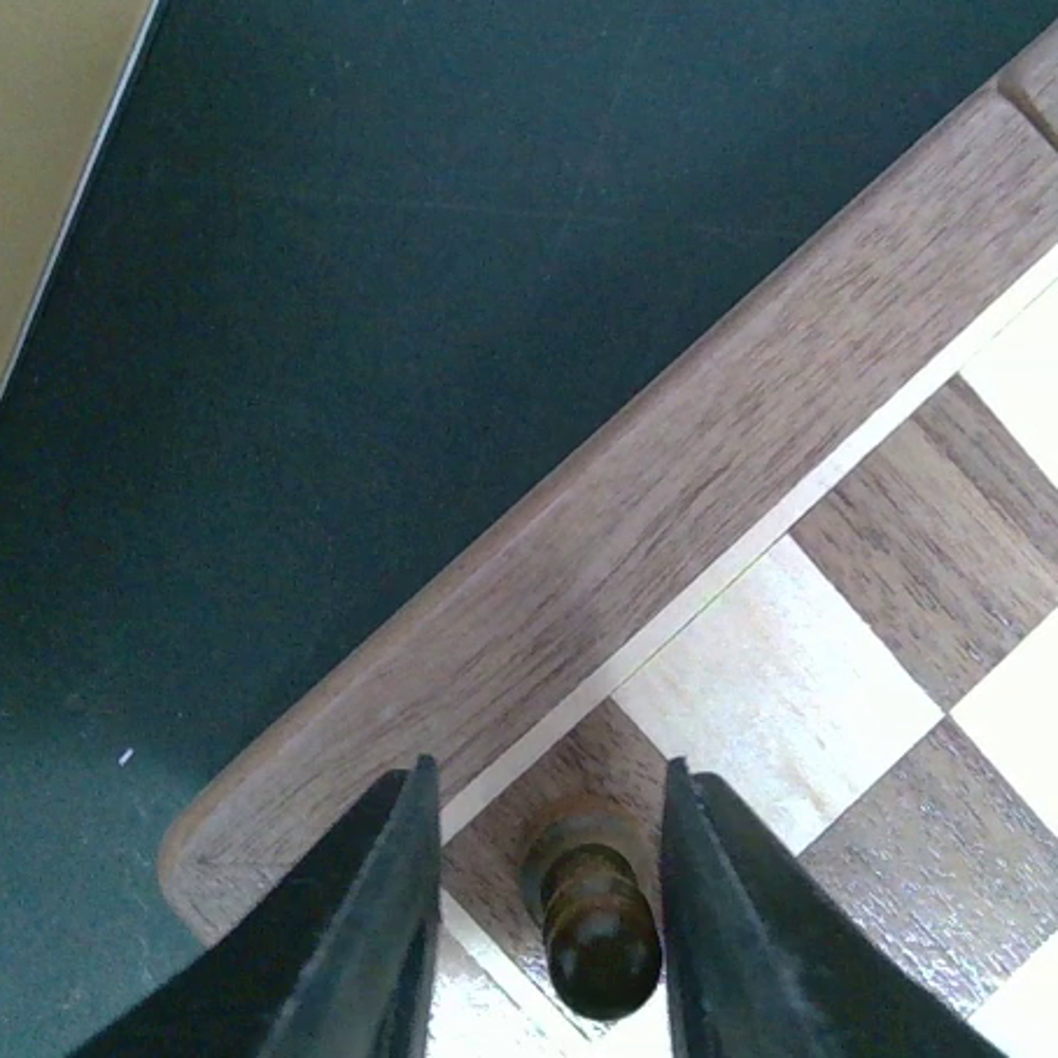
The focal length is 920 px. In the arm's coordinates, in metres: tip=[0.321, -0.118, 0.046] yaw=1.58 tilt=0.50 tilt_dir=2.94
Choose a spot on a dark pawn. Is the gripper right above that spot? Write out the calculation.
Dark pawn: pixel (597, 930)
Spot straight below the gripper: (543, 787)
Error right in the image ≈ 0.003 m
Error up in the image ≈ -0.007 m
Image right, in the arm's axes = (cos(yaw), sin(yaw)) = (cos(1.58), sin(1.58)) = (-0.009, 1.000)
Image up, in the arm's axes = (-sin(yaw), cos(yaw)) = (-1.000, -0.009)
Move = error right × image right + error up × image up = 0.003 × (-0.009, 1.000) + (-0.007) × (-1.000, -0.009) = (0.007, 0.003) m
New position = tip + move = (0.321, -0.118) + (0.007, 0.003) = (0.328, -0.115) m
Distance to move = √(0.007² + 0.003²) = 0.008 m
Lined up (within 0.02 m)? 0.008 < 0.02, so yes
